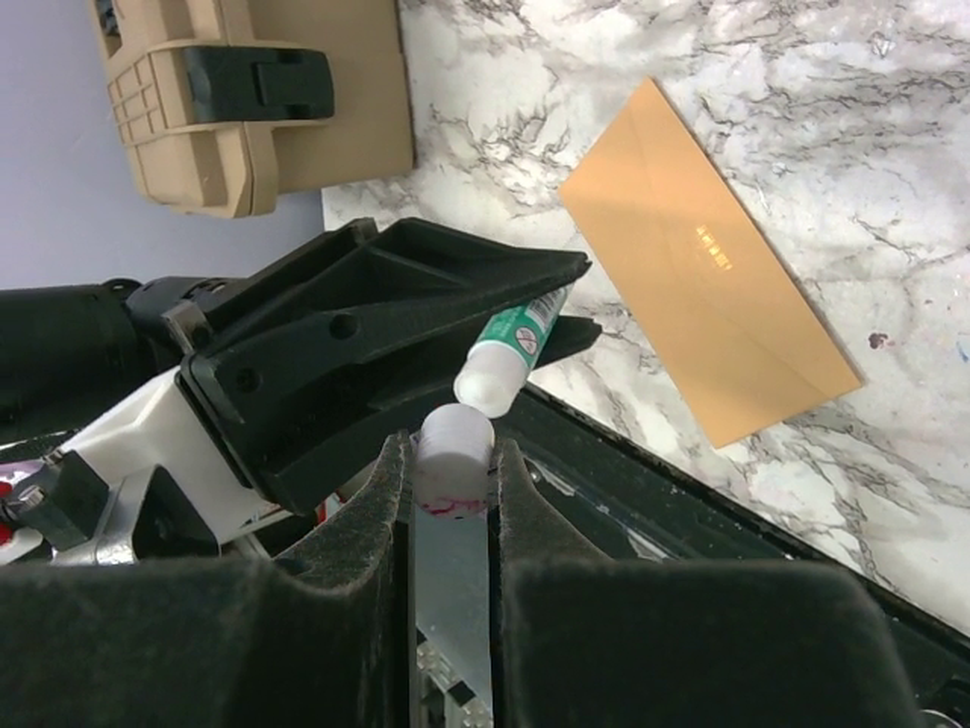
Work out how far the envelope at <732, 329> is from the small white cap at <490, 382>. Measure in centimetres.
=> Roughly 25.1 centimetres in a straight line.
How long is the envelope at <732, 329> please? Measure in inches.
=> Roughly 8.6 inches.
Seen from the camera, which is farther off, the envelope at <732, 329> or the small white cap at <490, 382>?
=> My answer is the envelope.
